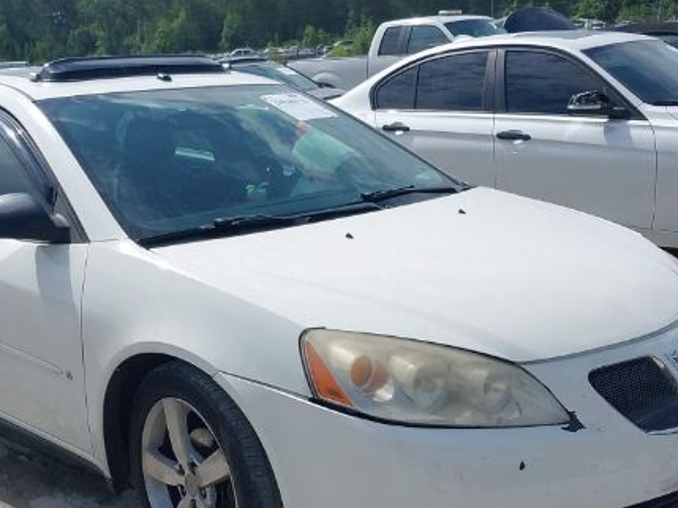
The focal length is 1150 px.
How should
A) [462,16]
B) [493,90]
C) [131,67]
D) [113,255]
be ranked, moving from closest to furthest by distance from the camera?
[113,255]
[131,67]
[493,90]
[462,16]

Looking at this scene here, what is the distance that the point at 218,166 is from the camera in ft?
14.0

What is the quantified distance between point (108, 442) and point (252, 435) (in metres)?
0.74

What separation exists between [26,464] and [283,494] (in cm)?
203

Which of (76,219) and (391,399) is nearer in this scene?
(391,399)

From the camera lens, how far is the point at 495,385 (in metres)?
3.07

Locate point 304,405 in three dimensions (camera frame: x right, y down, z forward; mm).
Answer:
(-94, 412, 3111)

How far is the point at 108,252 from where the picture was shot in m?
3.79

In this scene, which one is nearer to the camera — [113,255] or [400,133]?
[113,255]

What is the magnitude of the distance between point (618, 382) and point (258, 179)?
162cm

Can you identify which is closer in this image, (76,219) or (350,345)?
(350,345)

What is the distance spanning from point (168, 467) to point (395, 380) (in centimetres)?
93

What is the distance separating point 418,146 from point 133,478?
5273mm

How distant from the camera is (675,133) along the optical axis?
7544 millimetres

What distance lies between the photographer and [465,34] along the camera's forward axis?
19.2 m

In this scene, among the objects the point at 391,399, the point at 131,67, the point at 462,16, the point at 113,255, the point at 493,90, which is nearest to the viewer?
the point at 391,399

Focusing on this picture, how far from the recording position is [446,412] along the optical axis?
3.04m

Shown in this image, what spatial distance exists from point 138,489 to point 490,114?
5.29 metres

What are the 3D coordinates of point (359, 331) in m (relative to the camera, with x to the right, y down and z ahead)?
(0.06, 0.21, 3.17)

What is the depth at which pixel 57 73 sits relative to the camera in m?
4.71

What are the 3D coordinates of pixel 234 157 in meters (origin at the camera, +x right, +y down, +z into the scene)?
(-0.39, -0.36, 4.34)

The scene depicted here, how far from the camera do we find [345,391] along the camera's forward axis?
308cm

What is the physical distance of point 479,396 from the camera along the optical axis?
3059mm
